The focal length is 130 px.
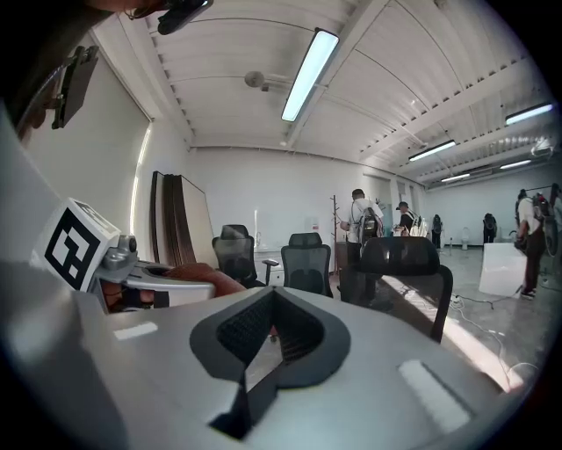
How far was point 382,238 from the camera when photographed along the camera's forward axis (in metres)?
0.533

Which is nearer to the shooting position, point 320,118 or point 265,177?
point 320,118

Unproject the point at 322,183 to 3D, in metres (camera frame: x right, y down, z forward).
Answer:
(0.993, -0.866, 2.802)

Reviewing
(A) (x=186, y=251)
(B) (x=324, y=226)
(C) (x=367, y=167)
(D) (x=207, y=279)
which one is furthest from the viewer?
(C) (x=367, y=167)

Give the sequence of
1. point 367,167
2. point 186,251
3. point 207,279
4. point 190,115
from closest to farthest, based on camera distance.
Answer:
point 207,279
point 186,251
point 190,115
point 367,167

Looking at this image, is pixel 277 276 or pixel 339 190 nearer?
pixel 277 276

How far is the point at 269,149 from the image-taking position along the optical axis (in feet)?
8.651

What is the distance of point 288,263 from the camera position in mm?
1379

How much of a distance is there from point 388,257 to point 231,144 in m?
2.917

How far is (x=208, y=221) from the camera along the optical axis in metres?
2.217

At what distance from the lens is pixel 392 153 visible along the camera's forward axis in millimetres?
2671

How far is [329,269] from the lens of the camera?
269.6 centimetres

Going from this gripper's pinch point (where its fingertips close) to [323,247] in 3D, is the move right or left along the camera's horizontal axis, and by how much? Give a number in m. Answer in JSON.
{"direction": "right", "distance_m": 0.507}

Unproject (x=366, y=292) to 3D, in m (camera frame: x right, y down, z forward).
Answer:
(0.393, 0.309, 0.486)

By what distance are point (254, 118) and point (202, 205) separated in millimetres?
1733

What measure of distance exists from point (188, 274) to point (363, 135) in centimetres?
340.1

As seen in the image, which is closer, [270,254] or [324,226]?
[270,254]

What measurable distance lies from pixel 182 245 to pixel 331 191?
292.6 centimetres

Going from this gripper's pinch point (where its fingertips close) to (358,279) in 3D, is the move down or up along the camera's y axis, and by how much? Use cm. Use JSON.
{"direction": "down", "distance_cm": 20.9}

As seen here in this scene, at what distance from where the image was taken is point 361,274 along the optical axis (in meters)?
0.535

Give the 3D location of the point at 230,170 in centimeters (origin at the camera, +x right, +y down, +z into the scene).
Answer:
(-93.2, -103.2, 245.1)

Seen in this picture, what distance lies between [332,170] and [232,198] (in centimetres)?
233.9

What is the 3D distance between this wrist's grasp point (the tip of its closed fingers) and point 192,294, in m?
0.098

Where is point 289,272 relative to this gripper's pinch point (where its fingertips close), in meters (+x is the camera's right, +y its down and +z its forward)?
(0.126, 0.468, 1.214)

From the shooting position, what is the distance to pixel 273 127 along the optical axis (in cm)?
216.9

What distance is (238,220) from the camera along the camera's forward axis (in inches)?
95.40

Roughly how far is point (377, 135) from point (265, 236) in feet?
10.368
